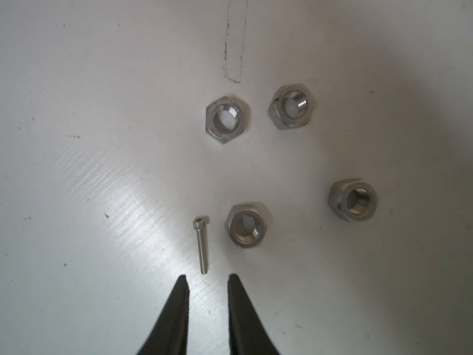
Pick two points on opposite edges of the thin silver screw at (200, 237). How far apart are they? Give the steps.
True size ≈ 3.7 cm
Opposite edges: (199, 217), (202, 274)
Apparent size = √((202 − 199)² + (274 − 217)²) = 57 px
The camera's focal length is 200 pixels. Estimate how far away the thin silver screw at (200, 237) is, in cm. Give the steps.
Distance from the camera = focal length × true size ÷ apparent size = 200 × 3.7 ÷ 57 = 13.0 cm
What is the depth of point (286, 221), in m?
0.135
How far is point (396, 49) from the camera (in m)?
0.129
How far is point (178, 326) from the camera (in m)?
0.063
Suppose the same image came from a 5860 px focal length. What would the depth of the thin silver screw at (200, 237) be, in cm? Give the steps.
Distance from the camera = focal length × true size ÷ apparent size = 5860 × 3.7 ÷ 57 = 380.4 cm
